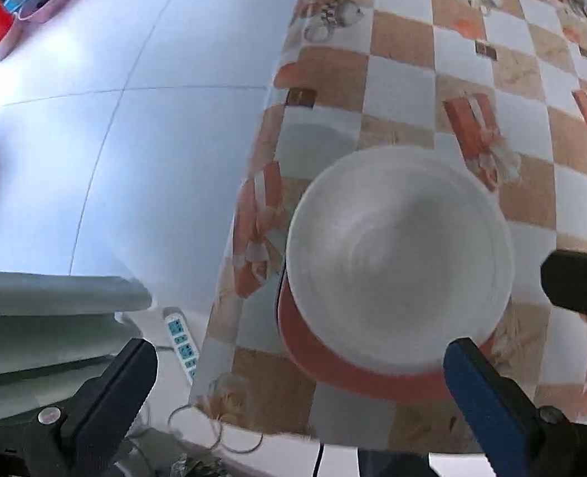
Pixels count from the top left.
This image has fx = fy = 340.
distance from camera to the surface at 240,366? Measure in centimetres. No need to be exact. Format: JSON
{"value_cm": 22}
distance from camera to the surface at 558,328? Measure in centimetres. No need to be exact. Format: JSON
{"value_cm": 21}
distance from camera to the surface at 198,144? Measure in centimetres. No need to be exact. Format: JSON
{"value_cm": 84}
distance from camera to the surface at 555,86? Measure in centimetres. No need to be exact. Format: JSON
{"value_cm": 25}
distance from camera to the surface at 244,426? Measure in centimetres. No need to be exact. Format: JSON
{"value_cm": 21}
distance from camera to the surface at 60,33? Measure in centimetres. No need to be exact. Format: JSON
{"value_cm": 101}
